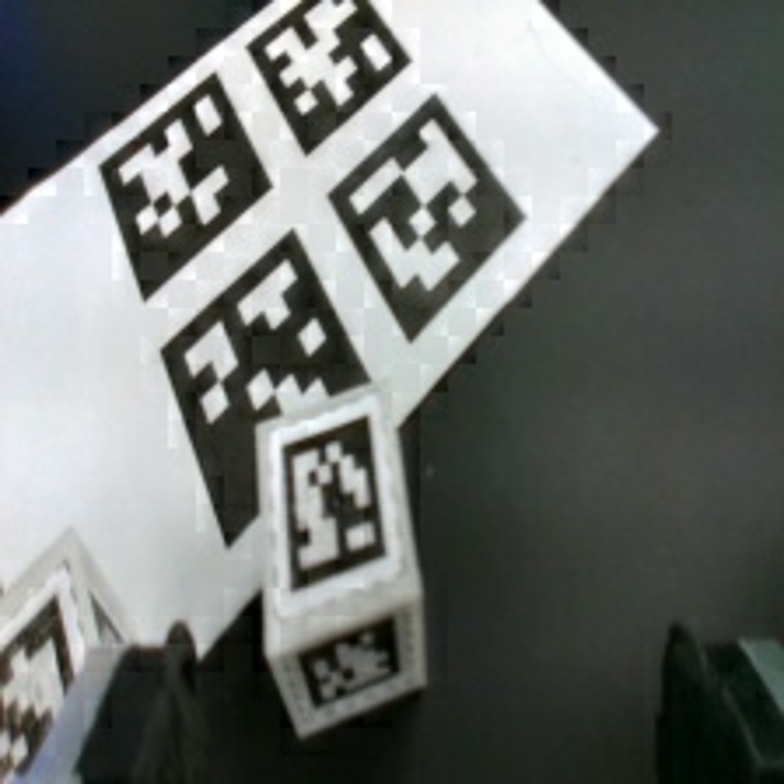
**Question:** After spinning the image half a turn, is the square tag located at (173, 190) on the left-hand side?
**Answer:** no

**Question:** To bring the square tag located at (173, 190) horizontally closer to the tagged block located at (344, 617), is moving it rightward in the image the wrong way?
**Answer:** no

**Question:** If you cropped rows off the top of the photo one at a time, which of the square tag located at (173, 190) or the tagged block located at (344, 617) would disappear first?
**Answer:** the square tag

